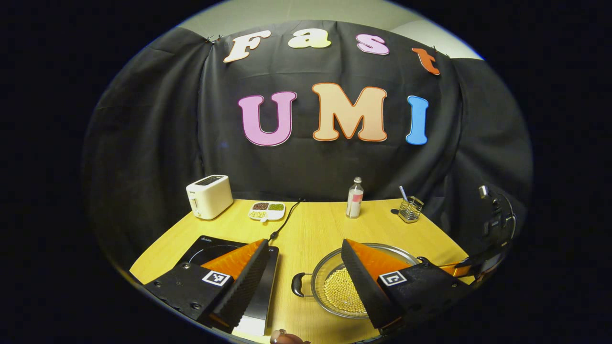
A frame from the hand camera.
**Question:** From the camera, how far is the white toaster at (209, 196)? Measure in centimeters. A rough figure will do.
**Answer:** Its depth is about 52 centimeters.

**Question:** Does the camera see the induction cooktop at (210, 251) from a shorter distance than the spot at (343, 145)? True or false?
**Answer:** True

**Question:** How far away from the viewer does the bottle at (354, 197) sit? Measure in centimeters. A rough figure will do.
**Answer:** I'd estimate 57 centimeters.

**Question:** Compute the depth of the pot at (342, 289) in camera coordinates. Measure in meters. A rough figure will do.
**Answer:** The pot at (342, 289) sits about 0.24 meters away.

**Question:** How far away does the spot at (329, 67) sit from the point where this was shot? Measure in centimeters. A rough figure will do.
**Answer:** 53 centimeters, roughly.

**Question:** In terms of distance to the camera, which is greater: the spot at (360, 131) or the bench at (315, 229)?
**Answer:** The spot at (360, 131) sits farther back.

